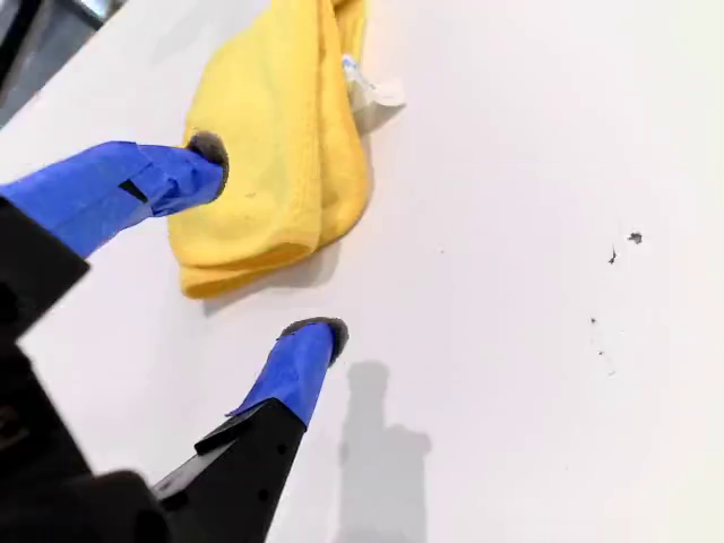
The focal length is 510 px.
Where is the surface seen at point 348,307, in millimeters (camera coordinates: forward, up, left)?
(210, -15, 7)

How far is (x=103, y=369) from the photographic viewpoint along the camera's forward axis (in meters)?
0.29

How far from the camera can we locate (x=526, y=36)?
20.9 centimetres

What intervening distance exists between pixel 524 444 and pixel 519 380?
1.9cm

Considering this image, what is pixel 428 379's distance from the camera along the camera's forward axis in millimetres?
181

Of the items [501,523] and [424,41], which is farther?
[424,41]

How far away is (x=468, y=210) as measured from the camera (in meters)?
0.20

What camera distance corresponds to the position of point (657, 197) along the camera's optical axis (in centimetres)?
15.8

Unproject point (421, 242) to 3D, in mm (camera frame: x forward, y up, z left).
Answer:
(202, 11, -22)

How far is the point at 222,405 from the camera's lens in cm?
22.9

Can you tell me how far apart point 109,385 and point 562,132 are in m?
0.26

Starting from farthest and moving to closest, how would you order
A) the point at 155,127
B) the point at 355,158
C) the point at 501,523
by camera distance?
the point at 155,127 → the point at 355,158 → the point at 501,523

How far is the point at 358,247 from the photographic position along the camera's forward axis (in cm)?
21.9

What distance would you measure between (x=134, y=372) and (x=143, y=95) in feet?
0.66

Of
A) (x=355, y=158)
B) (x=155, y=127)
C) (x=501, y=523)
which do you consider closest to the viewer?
(x=501, y=523)

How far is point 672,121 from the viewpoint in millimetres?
162

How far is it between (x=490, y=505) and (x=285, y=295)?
0.12 m

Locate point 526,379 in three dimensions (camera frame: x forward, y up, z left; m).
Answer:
(0.163, -0.035, -0.051)

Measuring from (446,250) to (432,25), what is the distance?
0.379 feet

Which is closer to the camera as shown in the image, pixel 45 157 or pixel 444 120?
pixel 444 120

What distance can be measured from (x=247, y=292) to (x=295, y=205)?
6.9 cm

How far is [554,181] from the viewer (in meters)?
0.18

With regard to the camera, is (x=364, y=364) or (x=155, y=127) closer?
(x=364, y=364)
